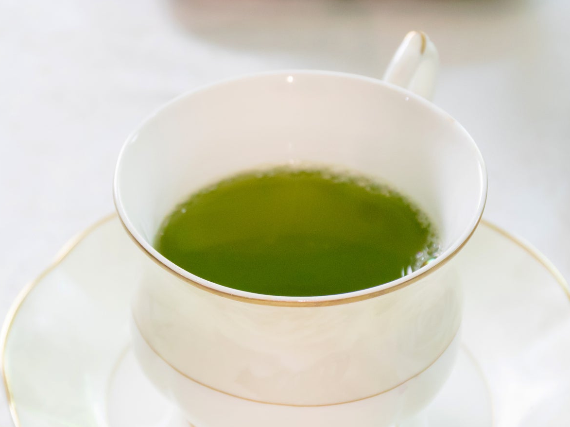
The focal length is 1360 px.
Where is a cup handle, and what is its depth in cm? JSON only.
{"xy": [414, 65], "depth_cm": 33.3}
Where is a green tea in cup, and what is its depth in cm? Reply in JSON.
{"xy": [297, 233], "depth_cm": 33.9}
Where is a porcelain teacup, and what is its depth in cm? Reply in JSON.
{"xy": [306, 341], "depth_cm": 29.0}
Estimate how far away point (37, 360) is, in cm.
33.8
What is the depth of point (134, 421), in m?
0.34
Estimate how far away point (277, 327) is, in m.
0.29
